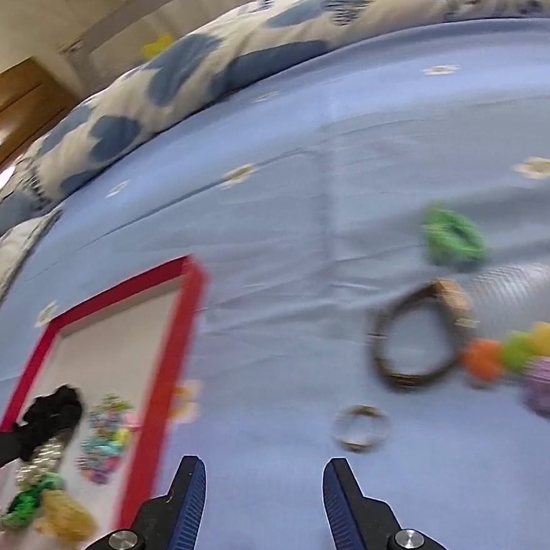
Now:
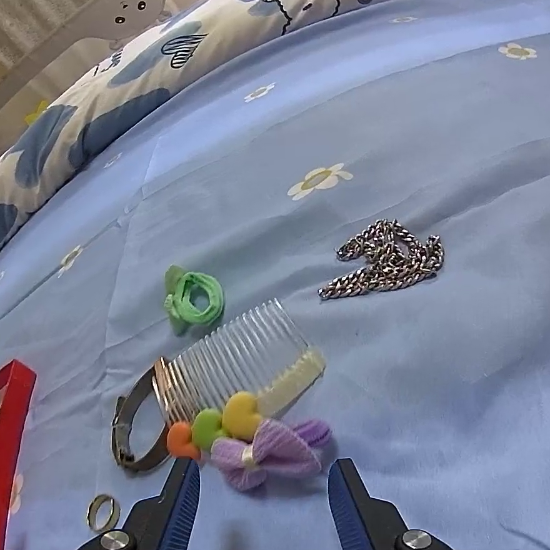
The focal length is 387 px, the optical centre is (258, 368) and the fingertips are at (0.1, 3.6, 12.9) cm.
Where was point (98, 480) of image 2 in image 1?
[346, 391]
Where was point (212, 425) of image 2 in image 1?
[518, 346]
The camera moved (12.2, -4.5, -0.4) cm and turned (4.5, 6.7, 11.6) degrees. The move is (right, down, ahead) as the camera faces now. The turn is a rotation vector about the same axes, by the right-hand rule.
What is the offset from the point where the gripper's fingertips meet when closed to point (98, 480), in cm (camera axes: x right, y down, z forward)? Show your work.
Same point in image 1: (346, 391)
Lens distortion: too large to triangulate
Estimated depth ≈ 21.0 cm
Right of the camera ≈ -9.5 cm
Down from the camera ≈ 6.6 cm
From the fingertips = (right, down, depth) − fingertips = (-9.5, 6.6, 21.0) − (0.1, 3.6, 12.9) = (-9.6, 3.0, 8.1) cm
Would closing now pinch that exact spot? no
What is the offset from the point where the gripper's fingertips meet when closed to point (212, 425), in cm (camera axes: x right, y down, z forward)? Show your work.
Same point in image 1: (518, 346)
Lens distortion: too large to triangulate
Estimated depth ≈ 16.6 cm
Right of the camera = (x − centre x) × depth / focal length = (212 − 258) × 16.6 / 387 = -2.0 cm
Down from the camera = (y − centre y) × depth / focal length = (425 − 368) × 16.6 / 387 = 2.4 cm
From the fingertips = (right, down, depth) − fingertips = (-2.0, 2.4, 16.6) − (0.1, 3.6, 12.9) = (-2.1, -1.2, 3.7) cm
Would closing now pinch that exact spot? no
